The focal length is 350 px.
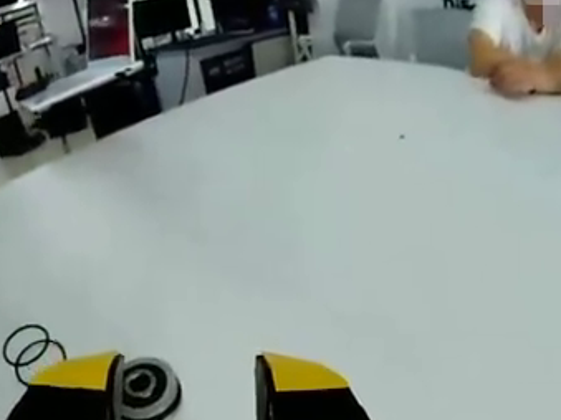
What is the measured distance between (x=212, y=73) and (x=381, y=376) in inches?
84.69

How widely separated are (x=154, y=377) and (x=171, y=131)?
49.2 centimetres

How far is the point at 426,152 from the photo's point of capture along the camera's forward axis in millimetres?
430

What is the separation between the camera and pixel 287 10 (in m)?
2.243

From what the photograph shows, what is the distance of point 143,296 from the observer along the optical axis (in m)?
0.254

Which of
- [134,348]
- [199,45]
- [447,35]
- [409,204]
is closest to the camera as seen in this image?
[134,348]

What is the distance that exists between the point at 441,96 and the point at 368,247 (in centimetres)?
49.4

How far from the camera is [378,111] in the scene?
1.883 feet

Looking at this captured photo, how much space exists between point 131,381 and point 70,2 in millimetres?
6058

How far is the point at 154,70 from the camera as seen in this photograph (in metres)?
0.773

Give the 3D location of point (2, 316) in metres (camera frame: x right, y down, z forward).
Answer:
(-0.233, 0.101, 0.223)

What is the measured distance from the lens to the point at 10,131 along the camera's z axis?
9.118ft

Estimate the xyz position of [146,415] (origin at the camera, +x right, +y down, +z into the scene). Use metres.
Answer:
(-0.064, 0.113, 0.155)

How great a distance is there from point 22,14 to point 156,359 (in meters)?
6.047

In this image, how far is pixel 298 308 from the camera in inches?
9.53

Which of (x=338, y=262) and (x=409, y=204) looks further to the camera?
(x=409, y=204)

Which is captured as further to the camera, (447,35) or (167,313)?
(447,35)

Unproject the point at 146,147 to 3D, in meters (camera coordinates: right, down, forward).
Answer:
(-0.213, -0.099, 0.524)

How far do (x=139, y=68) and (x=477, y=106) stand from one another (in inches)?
27.66

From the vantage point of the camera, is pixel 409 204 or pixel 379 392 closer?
pixel 379 392

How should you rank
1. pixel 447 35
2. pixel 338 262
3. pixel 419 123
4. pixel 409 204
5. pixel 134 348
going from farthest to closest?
pixel 447 35, pixel 419 123, pixel 409 204, pixel 338 262, pixel 134 348

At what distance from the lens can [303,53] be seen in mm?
2386

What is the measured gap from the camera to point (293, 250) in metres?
0.294
